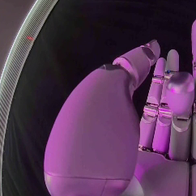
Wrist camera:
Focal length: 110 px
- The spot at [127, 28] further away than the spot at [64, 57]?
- No
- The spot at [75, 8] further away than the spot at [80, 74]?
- Yes
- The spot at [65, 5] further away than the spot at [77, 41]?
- Yes
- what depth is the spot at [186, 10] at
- 43.1cm
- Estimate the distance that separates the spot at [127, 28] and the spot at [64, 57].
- 48.7cm
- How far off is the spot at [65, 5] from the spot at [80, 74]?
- 71.4cm
